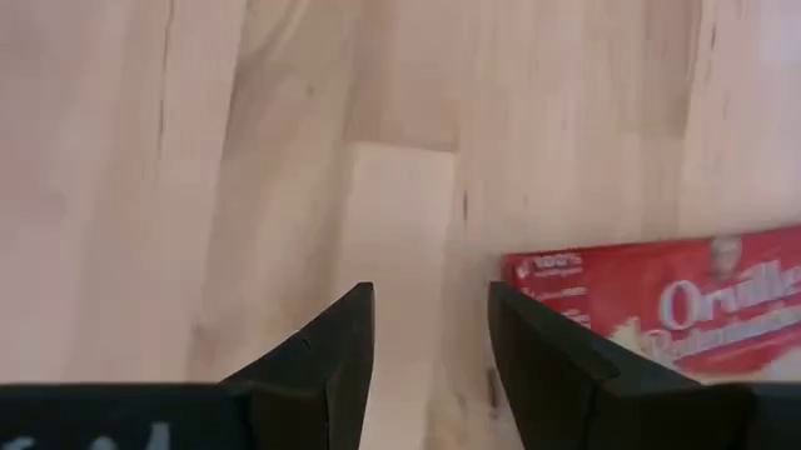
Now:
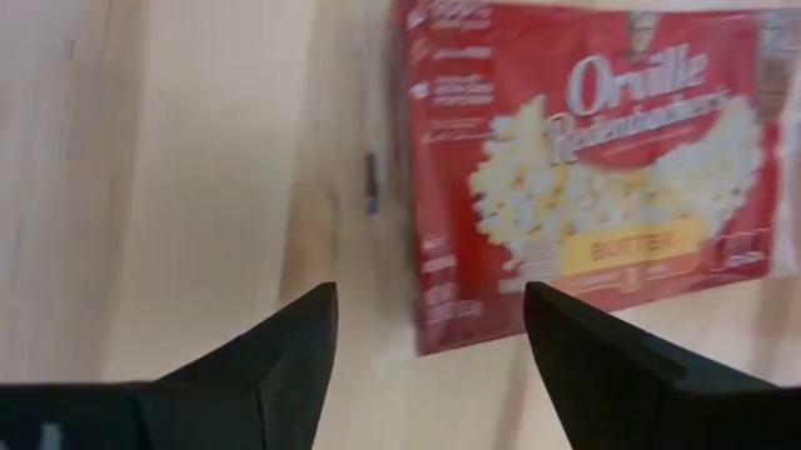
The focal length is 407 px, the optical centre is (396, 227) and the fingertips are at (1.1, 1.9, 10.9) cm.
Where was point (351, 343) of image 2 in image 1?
out of view
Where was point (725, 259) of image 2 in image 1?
out of view
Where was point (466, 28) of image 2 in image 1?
[562, 274]
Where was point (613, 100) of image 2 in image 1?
[707, 314]
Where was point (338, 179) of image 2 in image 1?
[463, 383]
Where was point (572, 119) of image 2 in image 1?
[668, 333]
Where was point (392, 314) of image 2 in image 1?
out of view
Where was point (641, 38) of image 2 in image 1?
[726, 260]
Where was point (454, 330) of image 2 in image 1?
out of view
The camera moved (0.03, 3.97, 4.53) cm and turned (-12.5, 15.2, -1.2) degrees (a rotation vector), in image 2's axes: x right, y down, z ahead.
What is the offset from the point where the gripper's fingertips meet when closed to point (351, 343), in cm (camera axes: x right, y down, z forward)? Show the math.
Match in image 1: out of view, so can't triangulate
Estimated depth: about 12.2 cm
Right of the camera = (x - centre x) * depth / focal length = (351 - 396) * 12.2 / 407 = -1.3 cm
Down from the camera = (y - centre y) * depth / focal length = (343 - 227) * 12.2 / 407 = 3.5 cm
Offset = (right, down, depth) - fingertips = (-1.3, 3.5, 12.2) - (1.1, 1.9, 10.9) = (-2.4, 1.6, 1.3) cm
Is that point where the fingertips would close? no
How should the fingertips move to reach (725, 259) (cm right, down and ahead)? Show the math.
Match in image 1: out of view, so can't triangulate
Estimated depth: about 15.5 cm
Right of the camera: about 12.7 cm
Down from the camera: about 1.2 cm
Offset = (right, down, depth) - fingertips = (12.7, 1.2, 15.5) - (1.1, 1.9, 10.9) = (11.6, -0.7, 4.6) cm
Is that point where the fingertips would close? no
